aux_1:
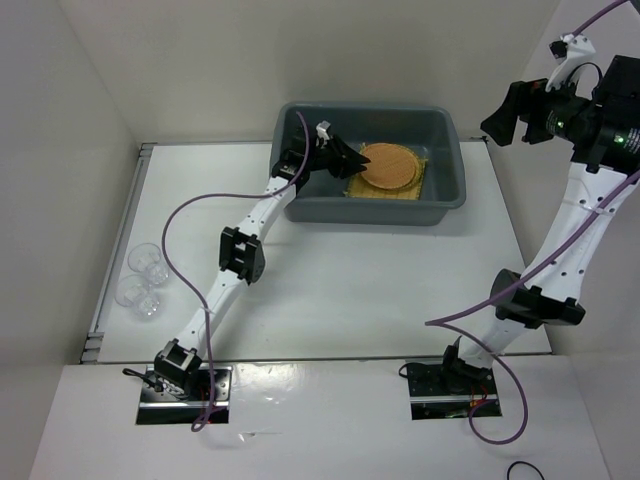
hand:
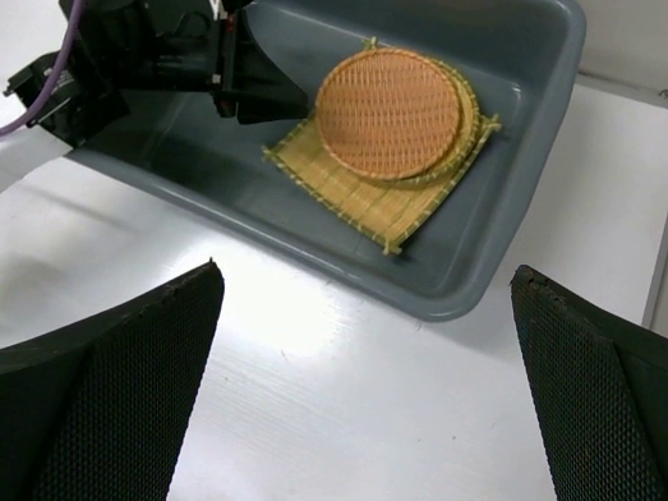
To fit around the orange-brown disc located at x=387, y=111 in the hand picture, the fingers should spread 17.9 cm.
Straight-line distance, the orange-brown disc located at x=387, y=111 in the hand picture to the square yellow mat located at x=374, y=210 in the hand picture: 13.0 cm.
